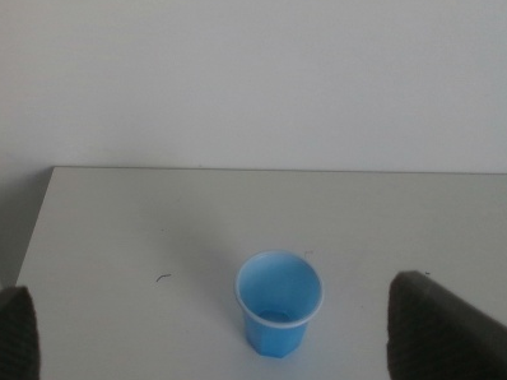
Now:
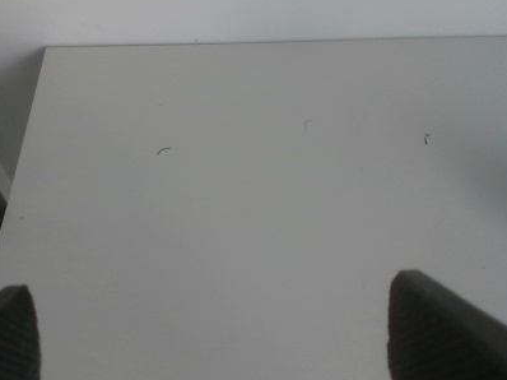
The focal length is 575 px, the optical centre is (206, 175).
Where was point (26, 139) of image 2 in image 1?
[25, 261]
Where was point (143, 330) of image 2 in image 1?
out of view
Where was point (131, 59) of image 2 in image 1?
[136, 182]
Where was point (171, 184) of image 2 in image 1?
[169, 315]
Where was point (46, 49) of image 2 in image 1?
[54, 168]
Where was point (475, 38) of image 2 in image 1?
[472, 176]
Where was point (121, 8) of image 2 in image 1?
[129, 135]
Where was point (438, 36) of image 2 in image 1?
[436, 172]
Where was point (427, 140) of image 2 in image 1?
hidden
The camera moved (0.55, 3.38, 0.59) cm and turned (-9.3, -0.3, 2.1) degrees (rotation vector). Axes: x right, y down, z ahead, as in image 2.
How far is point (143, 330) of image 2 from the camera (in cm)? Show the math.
Same point in image 1: out of view, so can't triangulate
Depth by eye ≈ 45.9 cm
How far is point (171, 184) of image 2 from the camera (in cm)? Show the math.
Same point in image 1: (169, 315)
Lens distortion: small
Corrected for the turn = (169, 315) rotated by (9.3, 0.3, -2.1) degrees = (176, 220)
Parallax in y = 220 − 184 = 36 px
Pixels from centre = 220 − 175 = 45 px
Depth = (focal length × move down − pixels from centre × move ahead) / parallax = (575 × 3.38 − 45 × 0.59) / 36 = (1943.5 − 26.55) / 36 = 1916.95 / 36 = 53.2 cm
